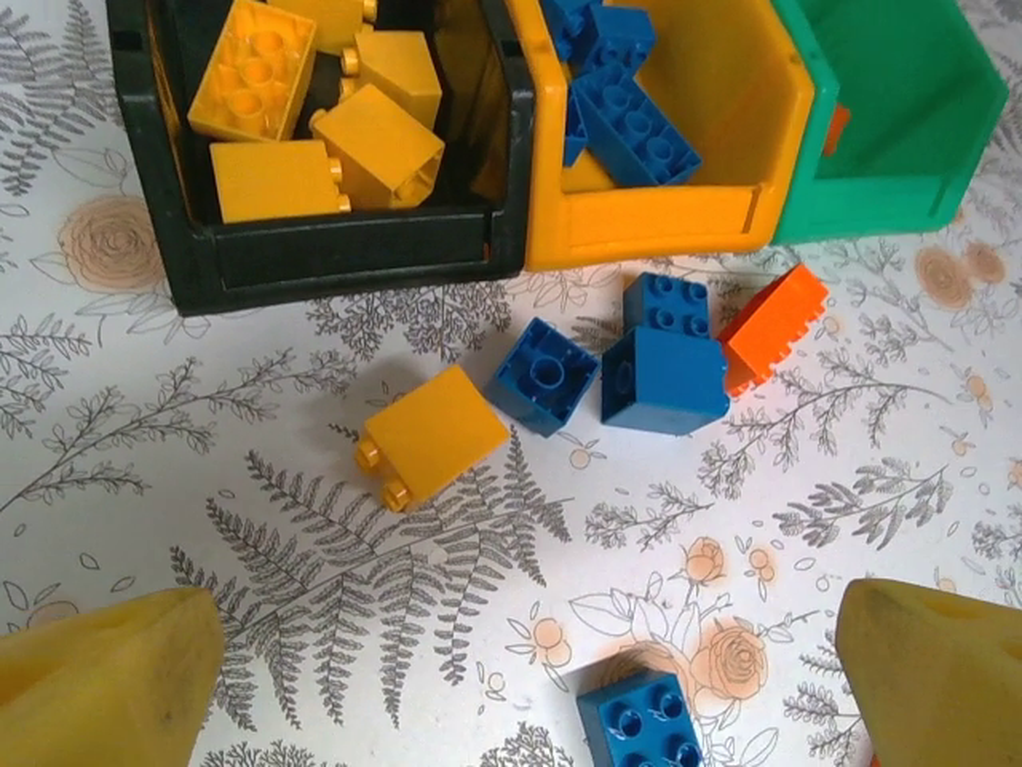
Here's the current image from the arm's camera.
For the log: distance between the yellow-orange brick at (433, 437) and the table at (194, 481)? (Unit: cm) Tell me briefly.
Straight-line distance, the yellow-orange brick to the table: 8.2 cm.

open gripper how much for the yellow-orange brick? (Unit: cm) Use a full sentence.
For the yellow-orange brick, the width is 4.4 cm.

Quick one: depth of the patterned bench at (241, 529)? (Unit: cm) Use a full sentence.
The patterned bench appears at a camera distance of 20.6 cm.

